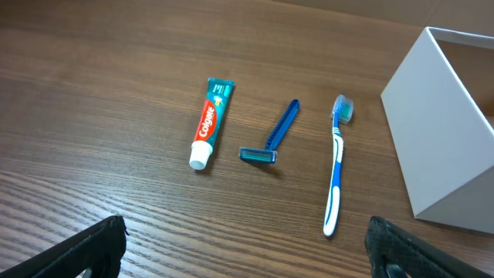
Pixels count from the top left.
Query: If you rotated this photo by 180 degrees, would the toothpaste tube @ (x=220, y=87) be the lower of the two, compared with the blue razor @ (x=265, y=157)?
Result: Yes
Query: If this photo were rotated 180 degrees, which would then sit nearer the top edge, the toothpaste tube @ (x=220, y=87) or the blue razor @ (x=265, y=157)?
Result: The blue razor
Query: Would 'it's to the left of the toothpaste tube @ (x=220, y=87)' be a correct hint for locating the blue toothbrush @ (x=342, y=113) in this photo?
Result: No
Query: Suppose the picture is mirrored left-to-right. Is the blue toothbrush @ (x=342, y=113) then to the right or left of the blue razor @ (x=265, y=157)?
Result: Left
